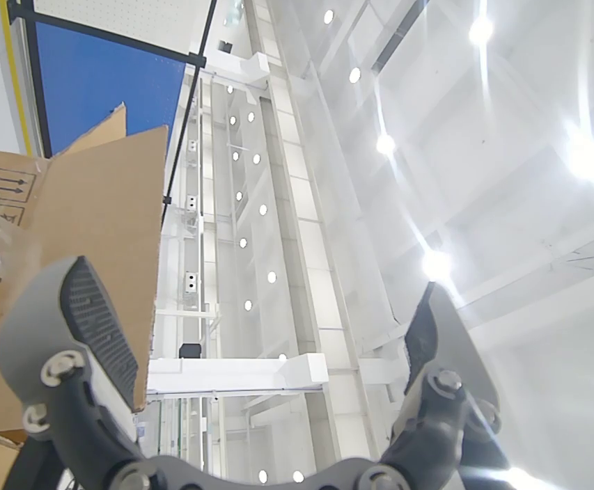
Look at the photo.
Q: When you look at this picture and think about how far things are from the camera, which would you say is nearer, the spot at pixel 147,86 or the spot at pixel 395,184? Reply in plain English.
A: From the camera's viewpoint, the closer of the spot at pixel 147,86 and the spot at pixel 395,184 is the spot at pixel 147,86.
Q: When you look at this picture and think about how far things are from the camera, which would you say is nearer, the spot at pixel 170,408 or the spot at pixel 444,178? Reply in plain English.
A: From the camera's viewpoint, the closer of the spot at pixel 170,408 and the spot at pixel 444,178 is the spot at pixel 444,178.
Q: When you look at this picture and think about how far things are from the camera, which would you say is nearer, the spot at pixel 552,431 or the spot at pixel 5,53? Reply in plain English.
A: From the camera's viewpoint, the closer of the spot at pixel 552,431 and the spot at pixel 5,53 is the spot at pixel 5,53.
Q: Now find how far the spot at pixel 183,250 is from the spot at pixel 552,431. (Unit: metres) Reply in plain English.
A: The spot at pixel 552,431 and the spot at pixel 183,250 are 6.26 m apart.
Q: How far apart are the spot at pixel 5,53 and the spot at pixel 170,408 in real space, point to point? (Unit: metres) Reply in plain English.
A: The real-world distance between the spot at pixel 5,53 and the spot at pixel 170,408 is approximately 6.39 m.
Q: From the camera, how far is the spot at pixel 183,250? (Unit: metres) Reply in plain English.
A: The camera is separated from the spot at pixel 183,250 by 6.80 m.
